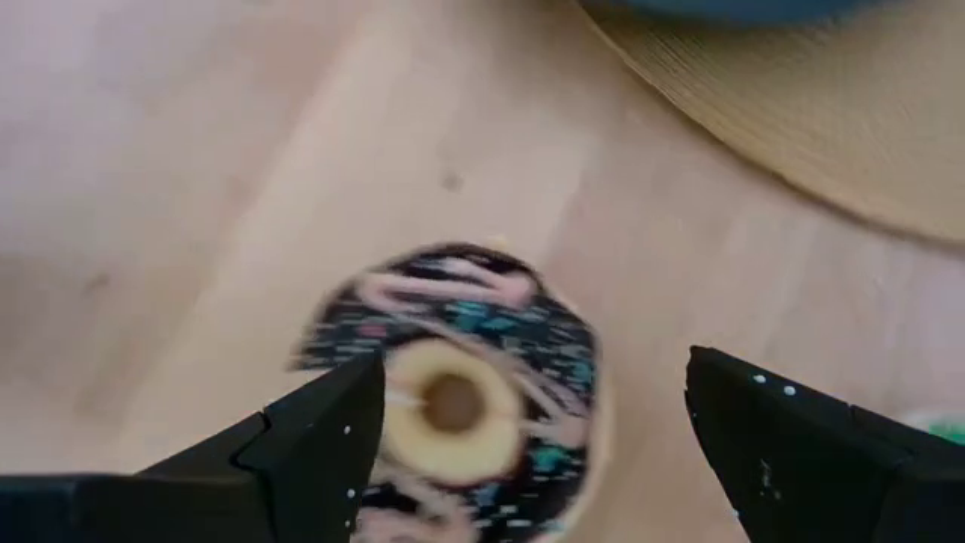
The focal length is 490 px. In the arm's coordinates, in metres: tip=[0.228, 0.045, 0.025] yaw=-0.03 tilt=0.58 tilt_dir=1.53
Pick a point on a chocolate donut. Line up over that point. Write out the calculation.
Chocolate donut: at (454, 395)
Spot straight below the gripper: (528, 363)
Offset right in the picture ≈ -0.018 m
Offset up in the picture ≈ -0.008 m
Picture right, in the arm's axes = (cos(yaw), sin(yaw)) = (cos(-0.03), sin(-0.03)) = (1.000, -0.030)
Picture up, in the arm's axes = (-sin(yaw), cos(yaw)) = (0.030, 1.000)
Move = offset right × picture right + offset up × picture up = -0.018 × (1.000, -0.030) + (-0.008) × (0.030, 1.000) = (-0.018, -0.007) m
New position = tip + move = (0.228, 0.045) + (-0.018, -0.007) = (0.210, 0.038) m
Length of the move = √((-0.018)² + (-0.007)²) = 0.019 m
Already lined up (within 0.02 m)? 0.019 < 0.02, so yes
